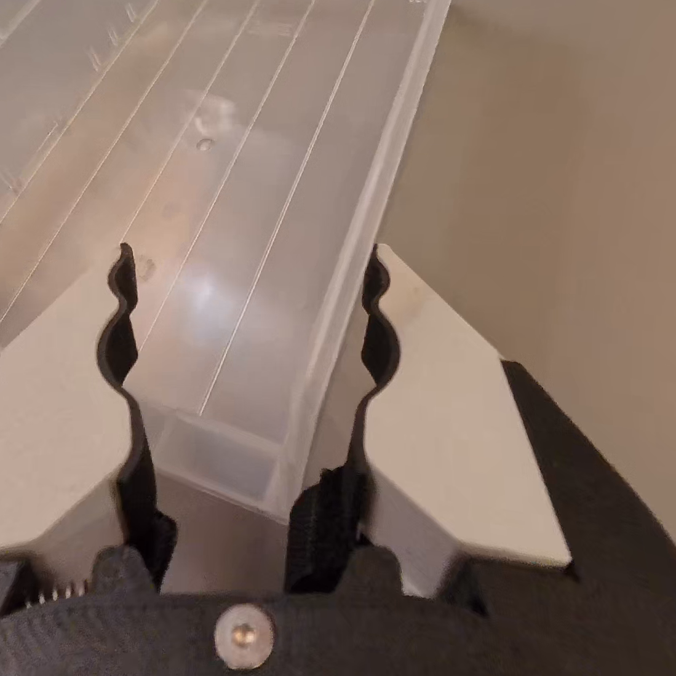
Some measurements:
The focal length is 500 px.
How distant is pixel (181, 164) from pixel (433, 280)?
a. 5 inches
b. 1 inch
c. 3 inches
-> a. 5 inches
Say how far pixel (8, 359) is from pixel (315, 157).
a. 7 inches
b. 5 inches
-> a. 7 inches
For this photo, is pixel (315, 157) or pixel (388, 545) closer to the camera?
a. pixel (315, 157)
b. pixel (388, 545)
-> b. pixel (388, 545)
